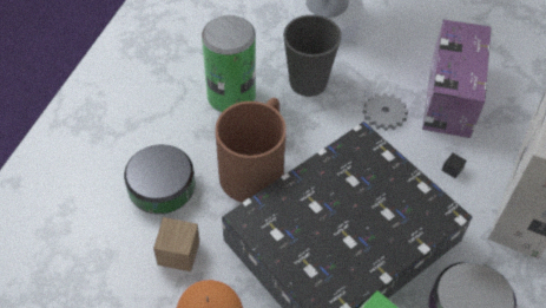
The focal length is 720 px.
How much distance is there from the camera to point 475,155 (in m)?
0.925

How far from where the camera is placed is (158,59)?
1012mm

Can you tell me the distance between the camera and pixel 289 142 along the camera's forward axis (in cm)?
93.2

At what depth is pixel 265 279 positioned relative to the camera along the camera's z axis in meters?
0.790

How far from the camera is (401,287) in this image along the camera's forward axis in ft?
2.668

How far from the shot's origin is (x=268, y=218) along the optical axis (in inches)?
31.50

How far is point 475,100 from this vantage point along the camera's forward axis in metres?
0.882

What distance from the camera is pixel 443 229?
0.797m

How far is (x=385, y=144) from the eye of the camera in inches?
33.93
